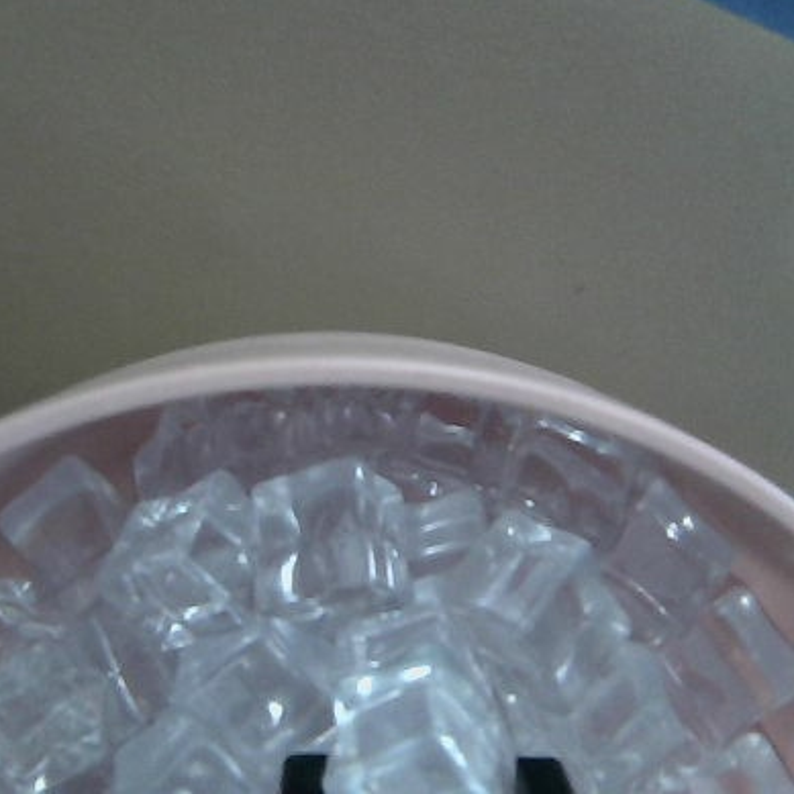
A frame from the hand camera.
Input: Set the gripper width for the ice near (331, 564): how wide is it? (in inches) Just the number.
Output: 1.0
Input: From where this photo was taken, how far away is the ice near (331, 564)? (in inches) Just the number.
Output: 6.6
